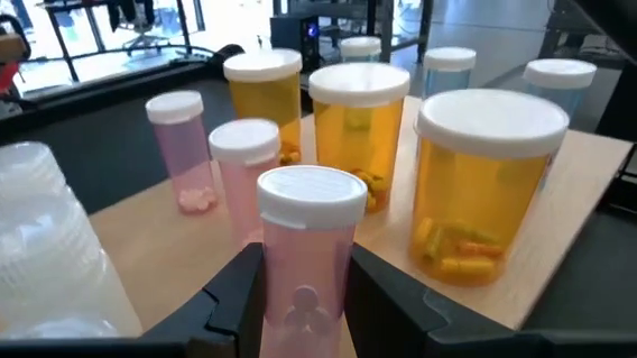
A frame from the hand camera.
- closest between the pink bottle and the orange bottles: the pink bottle
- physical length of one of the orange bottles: 8 cm
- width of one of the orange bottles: 4 cm
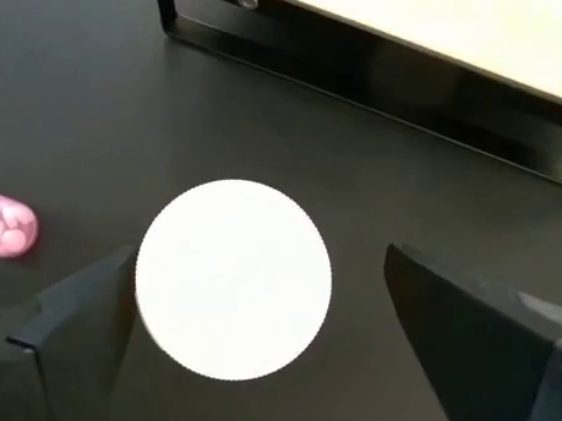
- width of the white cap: 4 cm
